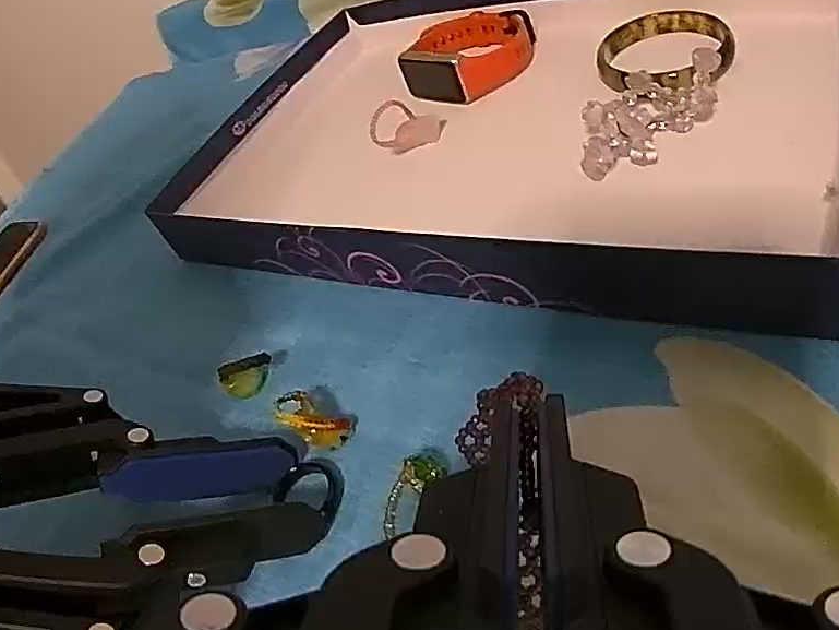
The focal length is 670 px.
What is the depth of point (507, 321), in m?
0.21
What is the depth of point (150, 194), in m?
0.36
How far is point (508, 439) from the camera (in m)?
0.11
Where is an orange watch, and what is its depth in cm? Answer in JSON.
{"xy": [435, 70], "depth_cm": 30.3}
